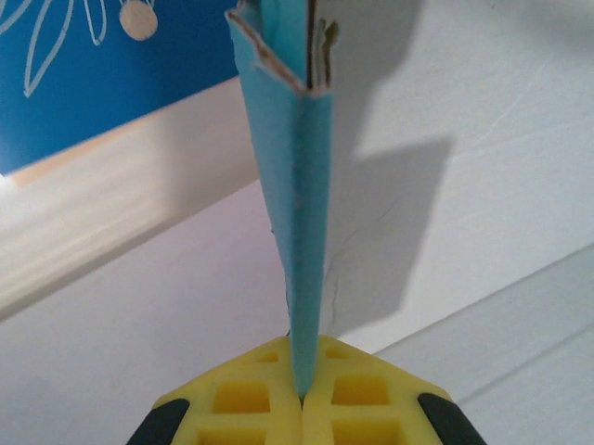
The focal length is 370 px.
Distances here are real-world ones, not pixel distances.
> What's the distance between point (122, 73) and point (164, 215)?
17 centimetres.
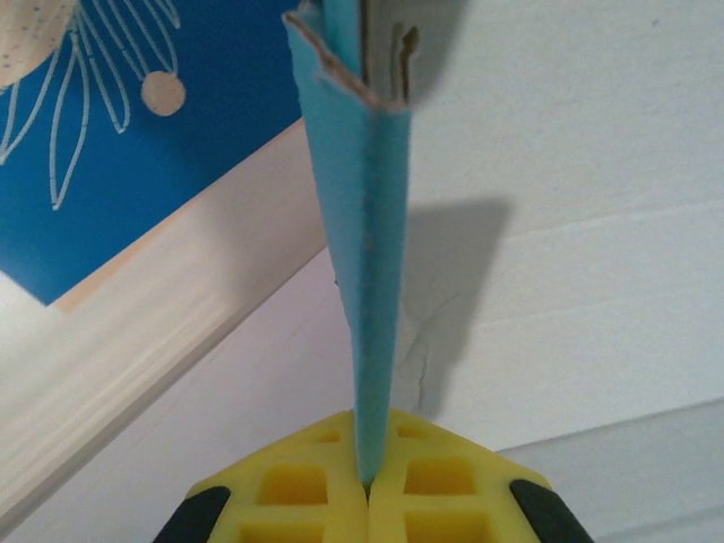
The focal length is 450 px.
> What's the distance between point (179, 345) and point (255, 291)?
10 centimetres.
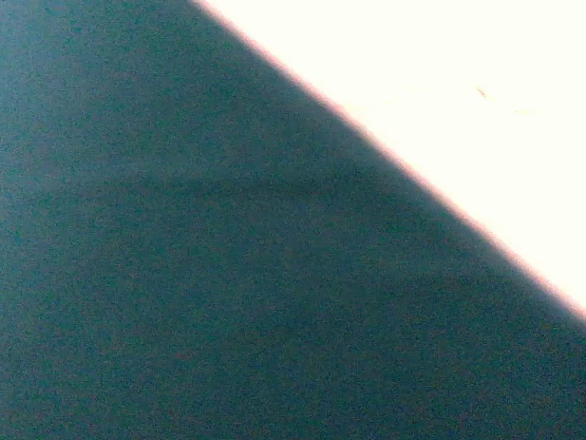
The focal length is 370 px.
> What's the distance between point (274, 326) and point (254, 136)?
10 centimetres.
